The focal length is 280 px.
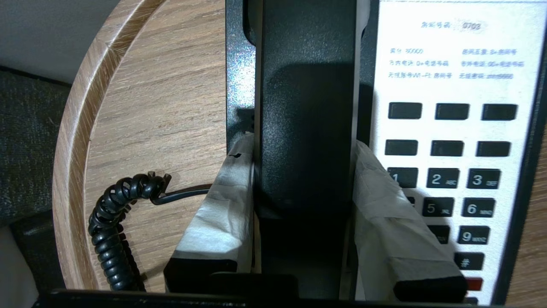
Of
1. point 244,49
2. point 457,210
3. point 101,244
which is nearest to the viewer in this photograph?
point 244,49

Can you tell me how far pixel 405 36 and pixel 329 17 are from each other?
0.221ft

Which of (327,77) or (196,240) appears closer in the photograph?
(196,240)

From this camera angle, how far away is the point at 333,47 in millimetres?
86

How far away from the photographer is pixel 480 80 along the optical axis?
0.438ft

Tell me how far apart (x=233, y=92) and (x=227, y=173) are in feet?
0.156

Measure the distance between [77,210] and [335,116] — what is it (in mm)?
190

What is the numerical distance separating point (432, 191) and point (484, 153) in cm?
3.4

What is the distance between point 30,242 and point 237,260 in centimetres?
60.7

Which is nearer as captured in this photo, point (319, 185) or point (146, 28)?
point (319, 185)

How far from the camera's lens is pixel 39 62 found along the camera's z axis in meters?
0.531

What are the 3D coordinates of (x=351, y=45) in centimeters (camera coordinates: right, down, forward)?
(2.4, -3.4, 8.5)

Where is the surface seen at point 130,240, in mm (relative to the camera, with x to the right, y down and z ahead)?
(-101, 59, 191)

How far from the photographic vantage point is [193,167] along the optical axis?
190 mm

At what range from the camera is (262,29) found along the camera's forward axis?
0.089 m

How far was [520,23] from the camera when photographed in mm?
129

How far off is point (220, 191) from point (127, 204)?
0.449ft

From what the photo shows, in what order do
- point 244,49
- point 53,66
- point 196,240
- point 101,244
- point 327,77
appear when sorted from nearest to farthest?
point 196,240 → point 327,77 → point 244,49 → point 101,244 → point 53,66

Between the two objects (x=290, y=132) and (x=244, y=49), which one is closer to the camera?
(x=290, y=132)

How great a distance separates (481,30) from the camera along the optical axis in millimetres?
130

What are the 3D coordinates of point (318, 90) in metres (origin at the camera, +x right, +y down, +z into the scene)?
(0.014, -0.021, 0.087)

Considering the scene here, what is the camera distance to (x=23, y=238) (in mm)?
467

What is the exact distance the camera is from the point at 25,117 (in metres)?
0.491
